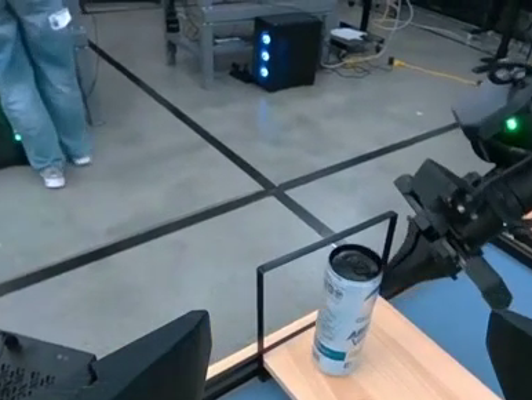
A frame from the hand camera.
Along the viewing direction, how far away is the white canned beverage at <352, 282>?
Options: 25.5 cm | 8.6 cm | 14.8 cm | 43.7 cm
43.7 cm
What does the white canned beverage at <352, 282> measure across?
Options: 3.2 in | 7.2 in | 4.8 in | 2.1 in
2.1 in
